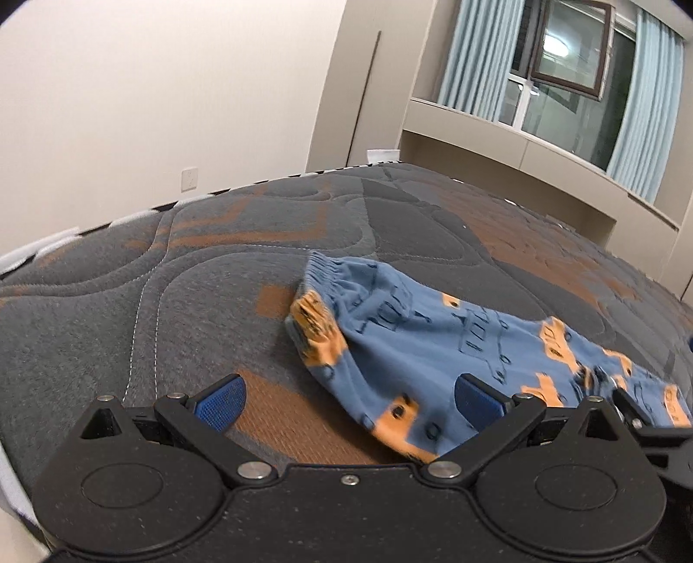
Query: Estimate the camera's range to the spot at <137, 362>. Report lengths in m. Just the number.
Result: 0.158
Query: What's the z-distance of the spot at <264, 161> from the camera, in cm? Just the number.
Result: 154.9
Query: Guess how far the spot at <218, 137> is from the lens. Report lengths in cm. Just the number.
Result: 119.7
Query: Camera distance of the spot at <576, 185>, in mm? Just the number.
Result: 1373
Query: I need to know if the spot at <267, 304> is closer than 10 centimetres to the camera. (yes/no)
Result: No.
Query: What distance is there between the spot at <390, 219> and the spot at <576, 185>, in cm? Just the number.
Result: 153.7
